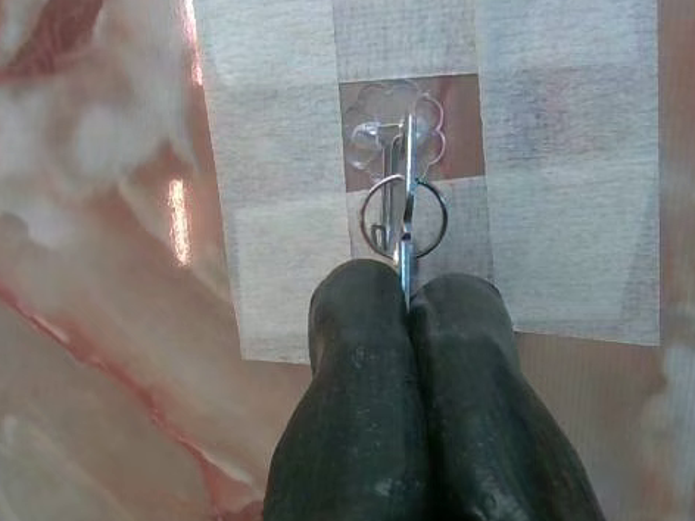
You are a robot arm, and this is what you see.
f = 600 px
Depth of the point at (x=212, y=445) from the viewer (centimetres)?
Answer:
17.1 centimetres.
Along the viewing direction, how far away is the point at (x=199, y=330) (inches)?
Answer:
6.3 inches.
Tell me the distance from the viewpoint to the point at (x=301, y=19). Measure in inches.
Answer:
4.9 inches.
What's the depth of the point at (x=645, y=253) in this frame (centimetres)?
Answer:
11.7 centimetres.
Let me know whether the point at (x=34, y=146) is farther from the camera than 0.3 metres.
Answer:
No.
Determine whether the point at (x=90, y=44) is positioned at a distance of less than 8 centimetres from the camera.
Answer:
No.
